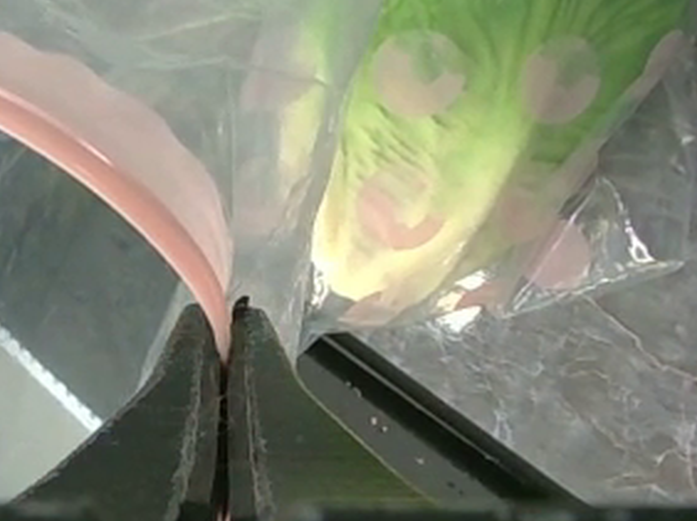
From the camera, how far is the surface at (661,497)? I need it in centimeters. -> 36.4 centimeters.
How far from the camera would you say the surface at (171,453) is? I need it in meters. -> 0.091 meters.
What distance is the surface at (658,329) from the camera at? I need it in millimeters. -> 354 millimeters.
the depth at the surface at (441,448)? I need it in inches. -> 16.3 inches.
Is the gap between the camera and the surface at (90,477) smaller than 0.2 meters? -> Yes.
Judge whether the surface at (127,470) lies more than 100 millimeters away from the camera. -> No.
